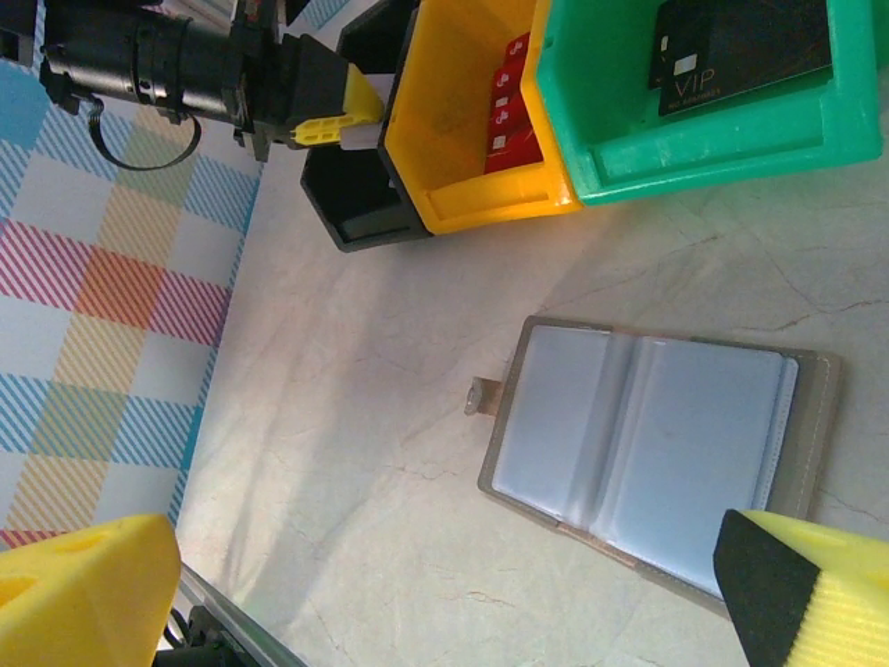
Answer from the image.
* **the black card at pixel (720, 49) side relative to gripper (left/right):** right
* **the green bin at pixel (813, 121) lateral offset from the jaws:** 5.3 inches to the right
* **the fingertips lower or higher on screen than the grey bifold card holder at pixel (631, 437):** lower
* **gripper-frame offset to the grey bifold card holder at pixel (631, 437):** 3.3 inches to the right, 3.0 inches down, 5.2 inches forward
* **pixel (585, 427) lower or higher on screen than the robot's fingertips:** higher
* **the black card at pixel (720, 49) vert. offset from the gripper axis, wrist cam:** 3.2 inches up
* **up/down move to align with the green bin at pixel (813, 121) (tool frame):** 2.2 inches up
